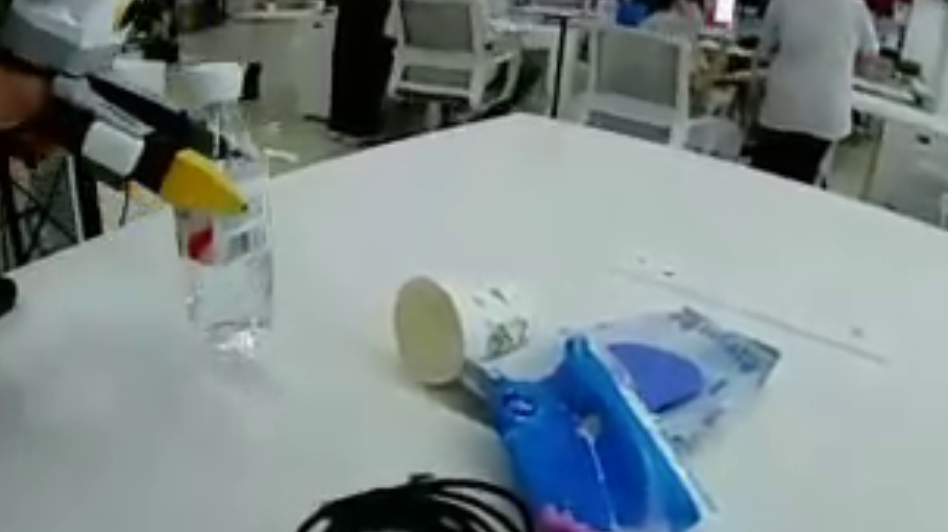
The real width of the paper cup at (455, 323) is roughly 5.6 cm.
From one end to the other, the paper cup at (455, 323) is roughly 9.1 cm.
